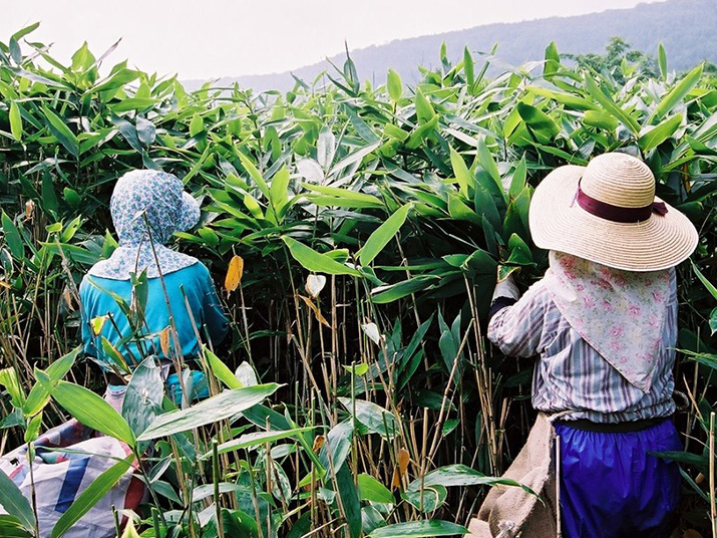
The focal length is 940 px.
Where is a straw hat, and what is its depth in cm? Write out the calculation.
Position in the image: (610, 217)
Edge pixels: (533, 195), (696, 241)
Size in the image = sqrt((696 - 533)^2 + (241 - 195)^2) = 169 px
True size: about 42.3 cm
Depth = focal length * true size / size in the image = 940 * 42.3 / 169 = 235.3 cm
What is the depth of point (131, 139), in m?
3.279
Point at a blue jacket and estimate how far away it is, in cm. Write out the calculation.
Position in the image: (157, 317)
Edge pixels: (82, 319), (227, 319)
Size in the image = 227 - 82 = 145 px
True size: about 42.6 cm
Depth = focal length * true size / size in the image = 940 * 42.6 / 145 = 276.2 cm
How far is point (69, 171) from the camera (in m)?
3.395
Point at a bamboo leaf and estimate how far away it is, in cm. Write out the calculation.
Position in the image: (208, 412)
Edge pixels: (139, 438), (278, 385)
Size in the image = sqrt((278 - 139)^2 + (438 - 385)^2) = 149 px
True size: about 22.3 cm
Depth = focal length * true size / size in the image = 940 * 22.3 / 149 = 140.7 cm
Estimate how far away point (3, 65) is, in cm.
364.9
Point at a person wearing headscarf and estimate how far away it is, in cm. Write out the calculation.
Position in the image: (157, 286)
Edge pixels: (143, 170), (175, 400)
Size in the image = sqrt((175 - 143)^2 + (400 - 170)^2) = 232 px
True size: about 68.7 cm
Depth = focal length * true size / size in the image = 940 * 68.7 / 232 = 278.4 cm
